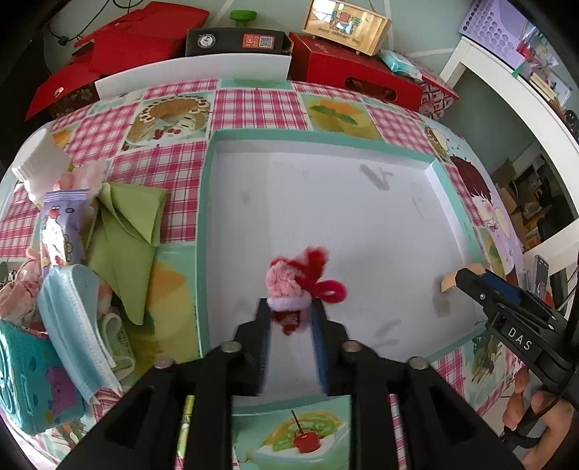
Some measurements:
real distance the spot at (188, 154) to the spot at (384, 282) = 23.0cm
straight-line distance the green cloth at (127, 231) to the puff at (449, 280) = 29.2cm
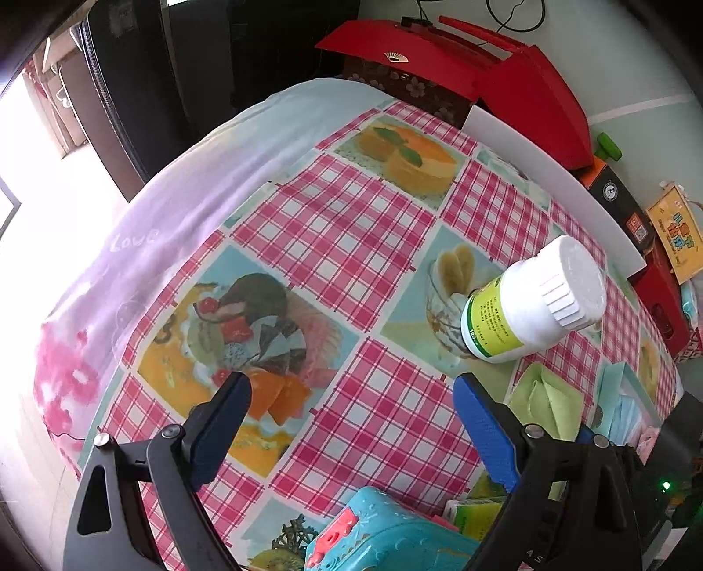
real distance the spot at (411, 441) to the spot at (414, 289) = 10.7cm
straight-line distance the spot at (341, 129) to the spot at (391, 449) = 29.4cm
